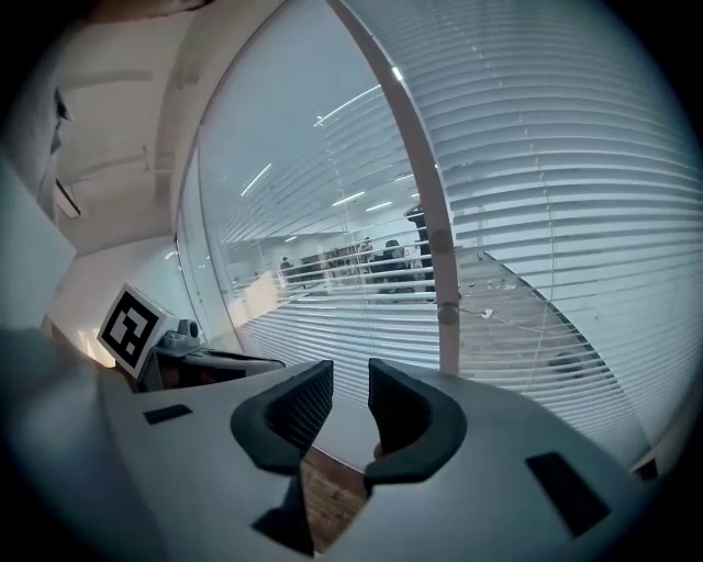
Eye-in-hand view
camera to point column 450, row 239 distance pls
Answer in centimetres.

Estimated at 16.5 cm.

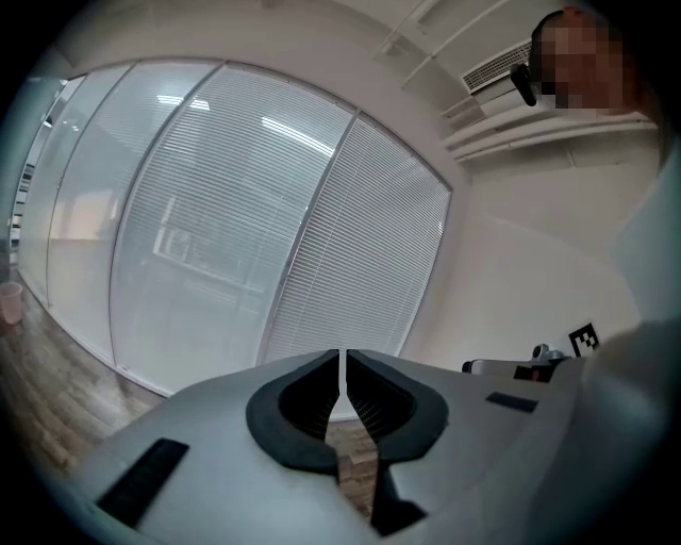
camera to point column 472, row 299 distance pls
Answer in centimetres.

Estimated at 112.5 cm.

